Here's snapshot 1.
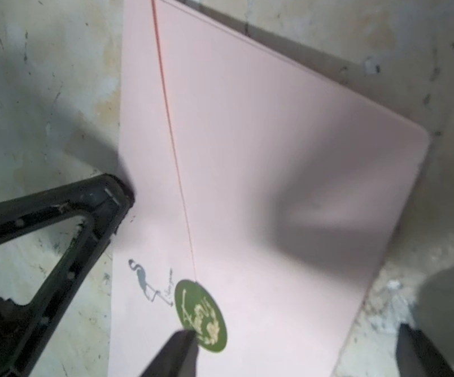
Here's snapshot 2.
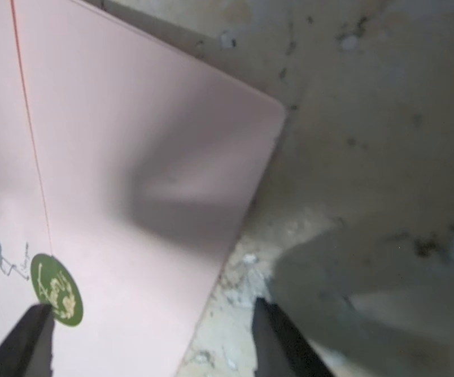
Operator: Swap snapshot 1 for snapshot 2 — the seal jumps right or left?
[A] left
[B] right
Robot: [A] left
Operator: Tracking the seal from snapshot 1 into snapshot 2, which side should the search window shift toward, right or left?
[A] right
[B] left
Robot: [B] left
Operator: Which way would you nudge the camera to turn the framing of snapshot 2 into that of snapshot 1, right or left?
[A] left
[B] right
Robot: [A] left
